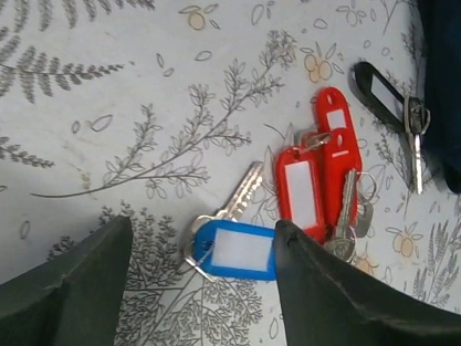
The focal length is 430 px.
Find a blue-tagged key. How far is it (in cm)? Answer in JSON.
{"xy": [230, 249], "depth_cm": 17.1}
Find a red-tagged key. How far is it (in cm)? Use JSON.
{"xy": [299, 184], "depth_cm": 19.0}
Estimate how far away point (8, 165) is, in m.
0.134
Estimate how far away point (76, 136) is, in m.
0.146
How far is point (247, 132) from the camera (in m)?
0.182
